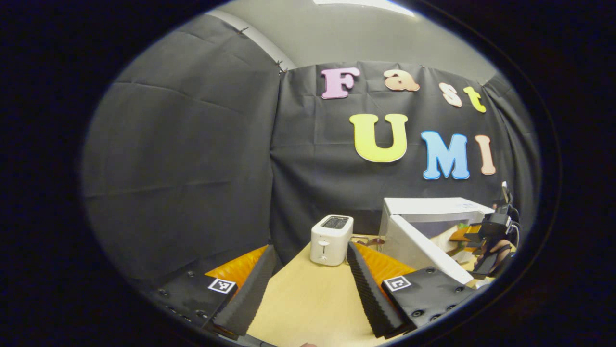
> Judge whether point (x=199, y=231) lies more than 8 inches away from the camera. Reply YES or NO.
YES
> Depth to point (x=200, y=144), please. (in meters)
0.510 meters or so.
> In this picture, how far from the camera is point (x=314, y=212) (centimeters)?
Close to 90.5 centimeters.
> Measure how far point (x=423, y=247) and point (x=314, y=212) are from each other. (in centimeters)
Roughly 73.9 centimeters.
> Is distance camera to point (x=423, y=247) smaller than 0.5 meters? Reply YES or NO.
YES
